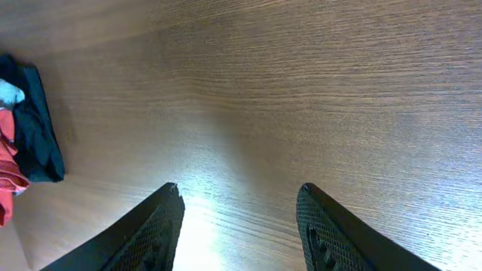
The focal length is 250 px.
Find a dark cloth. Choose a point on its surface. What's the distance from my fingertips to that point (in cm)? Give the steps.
Where the fingertips would meet: pixel (238, 224), depth: about 9.5 cm
Dark cloth: pixel (39, 160), depth: about 49.8 cm
Forward = object depth - fingertip depth = 49.8 - 9.5 = 40.3 cm
Right of the fingertips: about -41.0 cm
Down from the fingertips: about 1.9 cm
Straight-line distance = sqrt(forward^2 + right^2 + down^2) = sqrt(40.3^2 + (-41.0)^2 + 1.9^2) = 57.5 cm
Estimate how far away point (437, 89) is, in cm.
19.7
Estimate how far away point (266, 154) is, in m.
0.286
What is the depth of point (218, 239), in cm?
35.9
